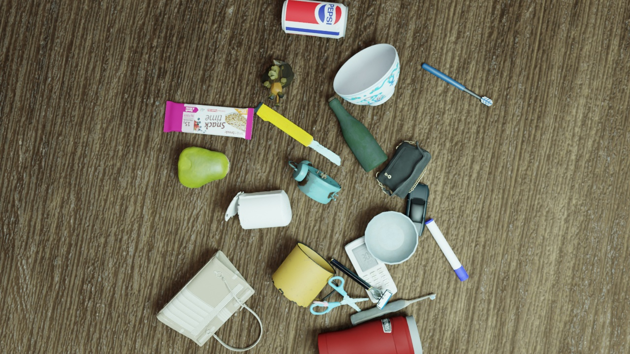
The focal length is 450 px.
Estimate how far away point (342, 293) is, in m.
0.915
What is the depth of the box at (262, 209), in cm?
94.6
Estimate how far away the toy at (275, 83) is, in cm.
95.5
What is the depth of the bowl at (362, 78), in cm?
92.8
